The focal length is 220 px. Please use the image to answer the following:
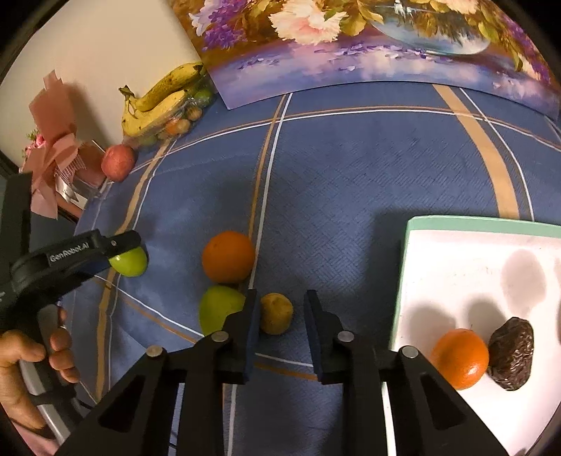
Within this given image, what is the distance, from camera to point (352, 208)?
144 millimetres

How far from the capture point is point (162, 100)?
0.270 metres

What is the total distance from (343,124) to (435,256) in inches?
5.63

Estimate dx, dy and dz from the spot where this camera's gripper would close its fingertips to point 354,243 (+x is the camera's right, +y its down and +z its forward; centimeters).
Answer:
(4.8, -3.5, 0.6)

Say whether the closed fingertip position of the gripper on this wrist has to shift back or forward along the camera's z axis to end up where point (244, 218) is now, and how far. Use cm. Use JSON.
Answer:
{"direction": "forward", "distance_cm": 4.7}

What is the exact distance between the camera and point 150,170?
294mm

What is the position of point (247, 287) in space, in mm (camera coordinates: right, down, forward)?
(-24, 34, 153)

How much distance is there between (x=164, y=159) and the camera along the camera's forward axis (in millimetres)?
288

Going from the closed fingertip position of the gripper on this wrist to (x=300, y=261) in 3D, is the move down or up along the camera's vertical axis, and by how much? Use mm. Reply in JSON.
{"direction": "up", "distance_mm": 22}

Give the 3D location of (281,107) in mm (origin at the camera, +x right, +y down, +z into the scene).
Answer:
(3, -162, 225)

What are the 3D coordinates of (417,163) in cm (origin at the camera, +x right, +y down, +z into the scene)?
(10.7, -6.0, 13.4)

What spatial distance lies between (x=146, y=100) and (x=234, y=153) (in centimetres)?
25.2

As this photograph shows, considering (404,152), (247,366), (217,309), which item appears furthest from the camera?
(404,152)

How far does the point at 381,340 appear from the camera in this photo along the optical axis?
10.8cm

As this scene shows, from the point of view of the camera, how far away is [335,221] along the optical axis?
146 millimetres

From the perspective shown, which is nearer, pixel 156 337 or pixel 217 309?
pixel 217 309

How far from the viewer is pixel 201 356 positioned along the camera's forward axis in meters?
0.064

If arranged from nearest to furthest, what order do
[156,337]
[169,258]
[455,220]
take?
[455,220] < [156,337] < [169,258]

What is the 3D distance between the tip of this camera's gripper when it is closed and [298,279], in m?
0.020

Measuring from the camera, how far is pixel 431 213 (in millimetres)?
118

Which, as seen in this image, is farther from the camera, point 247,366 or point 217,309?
point 217,309

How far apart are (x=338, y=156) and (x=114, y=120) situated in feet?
1.893

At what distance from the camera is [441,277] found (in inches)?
4.09

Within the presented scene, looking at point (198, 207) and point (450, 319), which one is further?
point (198, 207)

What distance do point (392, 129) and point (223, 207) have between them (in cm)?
17.2

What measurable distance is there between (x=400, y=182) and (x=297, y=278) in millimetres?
102

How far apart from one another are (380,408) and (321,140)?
0.194 metres
